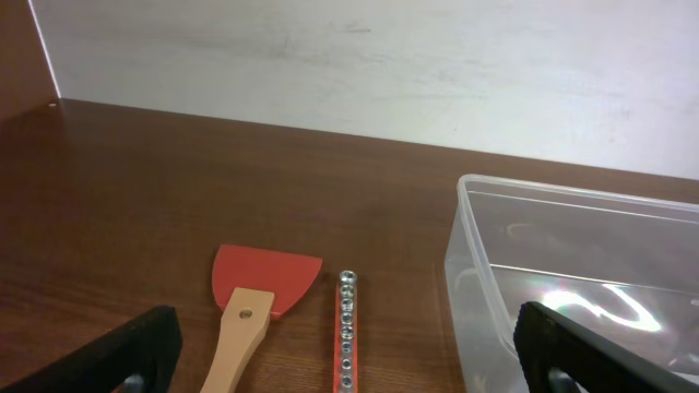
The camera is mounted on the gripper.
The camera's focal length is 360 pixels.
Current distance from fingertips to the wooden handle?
20.6 cm
